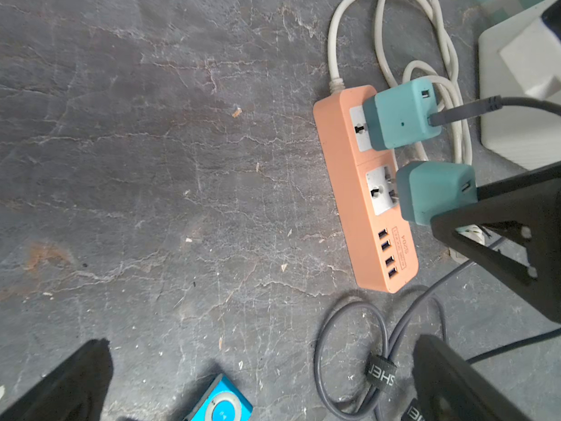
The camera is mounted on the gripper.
The up/down offset of the teal adapter @ 398,111 from the tool axis, in the gripper's own frame, is 1.3 inches up.
The lateral move that lines the hand up with the teal adapter @ 398,111 is 4.0 inches to the right.
Only counting the approach direction, the teal adapter @ 398,111 is forward of the fingertip plane by 6.3 inches.
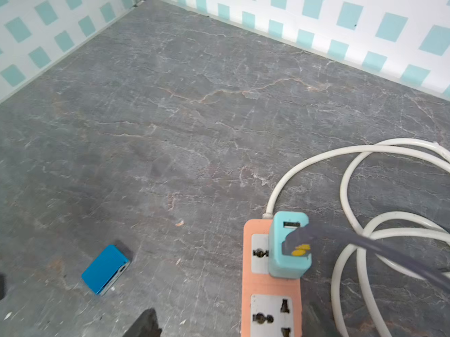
The lateral move that lines the hand up with the teal adapter is 1.6 inches to the right.
Only counting the approach direction, the teal adapter is forward of the fingertip plane by 2.3 inches.
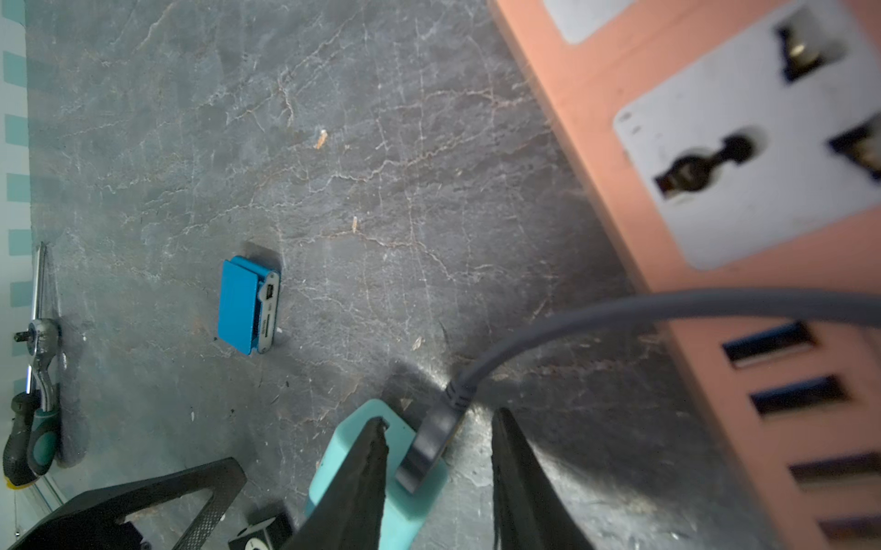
The lateral move that lines the hand up with the teal charger is 0.4 inches to the left.
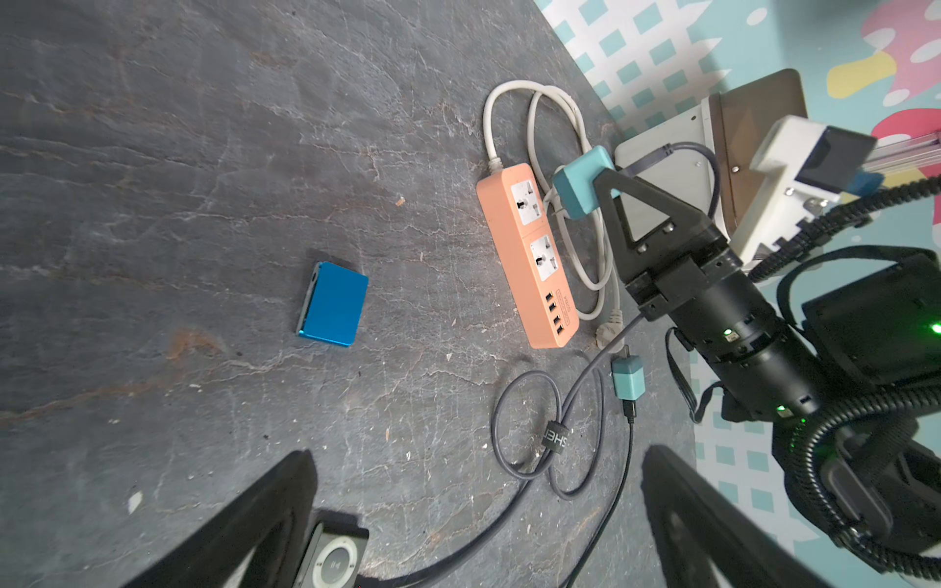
The lateral move that lines the hand up with the teal adapter @ 573,180 is 3.1 inches to the right.
